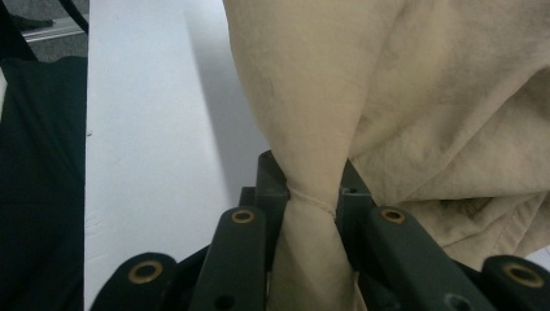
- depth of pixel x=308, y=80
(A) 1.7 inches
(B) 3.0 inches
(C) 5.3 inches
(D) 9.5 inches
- B
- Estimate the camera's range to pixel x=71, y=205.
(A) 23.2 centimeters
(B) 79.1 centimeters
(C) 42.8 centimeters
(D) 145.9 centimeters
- A
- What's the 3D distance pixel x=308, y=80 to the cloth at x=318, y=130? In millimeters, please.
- 14 millimeters
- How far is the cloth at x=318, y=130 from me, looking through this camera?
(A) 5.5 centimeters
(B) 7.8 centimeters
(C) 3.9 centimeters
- B
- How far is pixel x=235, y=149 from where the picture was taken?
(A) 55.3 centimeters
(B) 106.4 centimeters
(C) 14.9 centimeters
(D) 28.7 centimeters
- C
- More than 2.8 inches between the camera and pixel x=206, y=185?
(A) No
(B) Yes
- B
